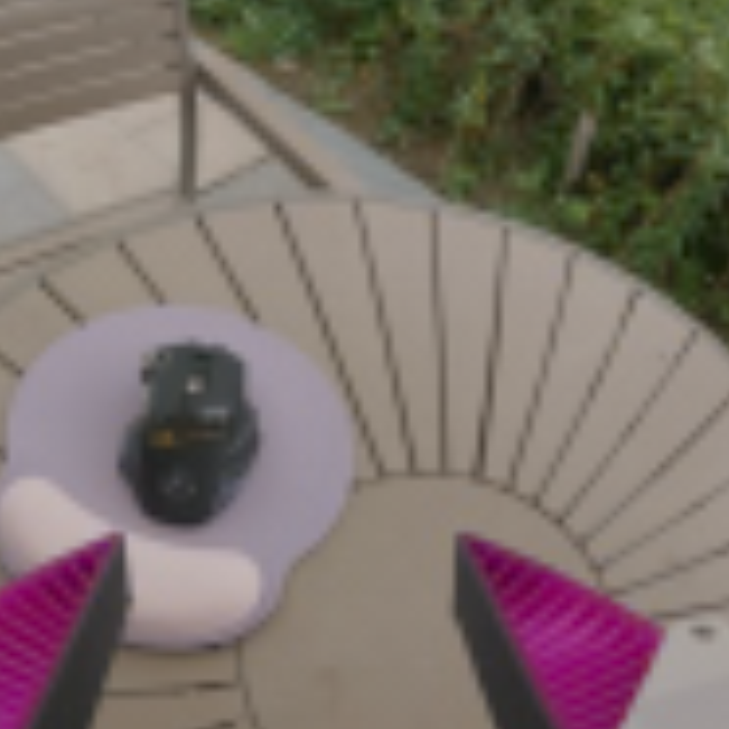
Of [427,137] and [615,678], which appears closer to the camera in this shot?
[615,678]

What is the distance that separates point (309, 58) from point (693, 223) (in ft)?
4.213

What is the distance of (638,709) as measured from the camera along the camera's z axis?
8.8 centimetres

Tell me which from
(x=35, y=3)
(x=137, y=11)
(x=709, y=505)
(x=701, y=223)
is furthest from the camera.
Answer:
(x=701, y=223)

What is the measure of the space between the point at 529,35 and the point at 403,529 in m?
1.582

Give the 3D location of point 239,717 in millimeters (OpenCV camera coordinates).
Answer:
(-66, 205, 353)

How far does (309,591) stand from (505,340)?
26.9 cm

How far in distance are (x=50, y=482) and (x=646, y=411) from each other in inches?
18.30

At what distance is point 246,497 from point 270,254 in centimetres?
22.4

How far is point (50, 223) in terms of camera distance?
4.955ft

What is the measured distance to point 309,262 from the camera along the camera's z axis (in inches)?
22.45

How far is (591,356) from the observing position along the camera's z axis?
575mm

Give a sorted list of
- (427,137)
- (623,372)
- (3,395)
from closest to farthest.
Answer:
(3,395), (623,372), (427,137)

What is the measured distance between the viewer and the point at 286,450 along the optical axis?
1.507 feet

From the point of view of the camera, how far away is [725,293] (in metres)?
1.572

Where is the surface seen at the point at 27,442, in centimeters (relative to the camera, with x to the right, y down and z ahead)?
(-21.9, 5.6, 41.2)

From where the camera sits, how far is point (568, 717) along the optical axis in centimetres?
9.5

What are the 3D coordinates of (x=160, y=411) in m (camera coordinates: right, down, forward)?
(-0.121, 0.030, 0.399)

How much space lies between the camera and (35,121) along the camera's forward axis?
838 mm

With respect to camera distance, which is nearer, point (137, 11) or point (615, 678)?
point (615, 678)

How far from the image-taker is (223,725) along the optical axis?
349mm

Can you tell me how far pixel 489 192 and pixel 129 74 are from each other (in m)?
1.148

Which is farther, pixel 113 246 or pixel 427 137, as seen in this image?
pixel 427 137
